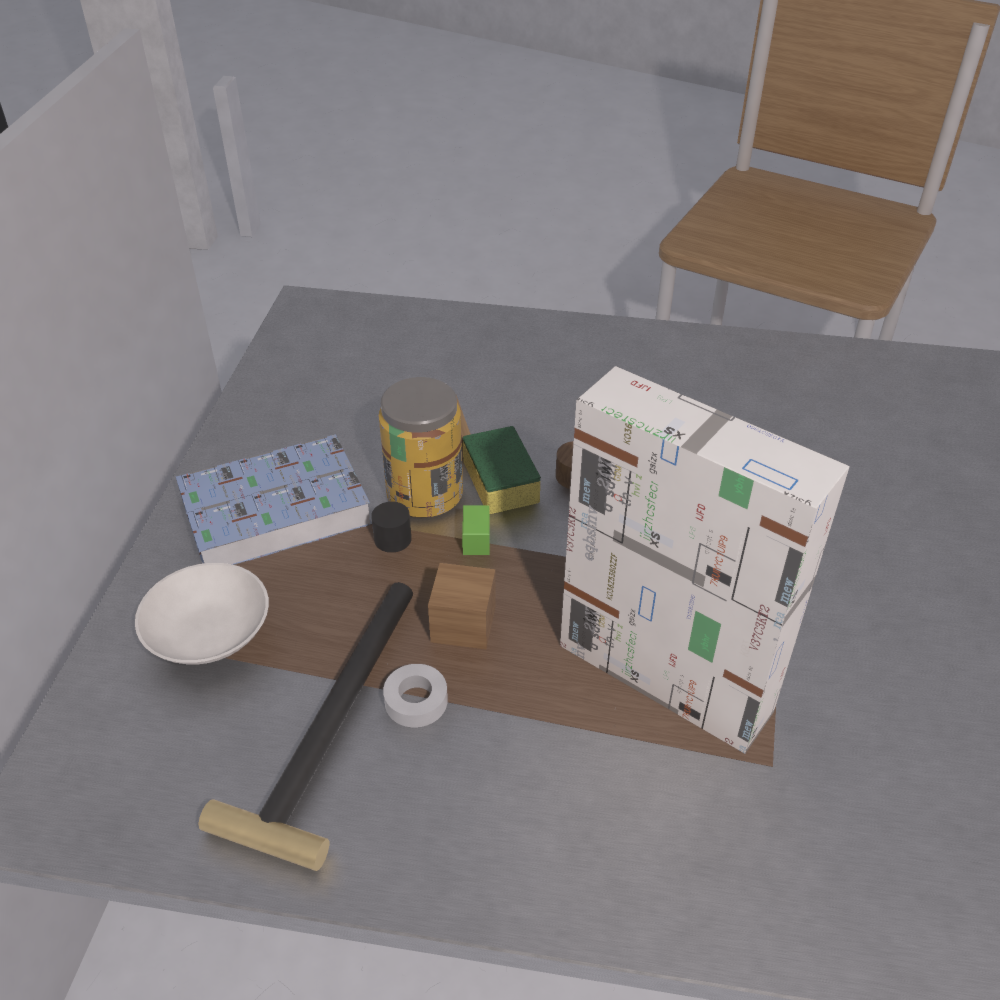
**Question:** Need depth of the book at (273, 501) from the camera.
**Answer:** The book at (273, 501) appears at a camera distance of 1.160 m.

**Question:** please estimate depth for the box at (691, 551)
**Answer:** The z-distance from the camera to the box at (691, 551) is 0.856 m.

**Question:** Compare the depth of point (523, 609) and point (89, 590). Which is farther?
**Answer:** Depth comparison of point (523, 609) and point (89, 590): the farther is point (89, 590).

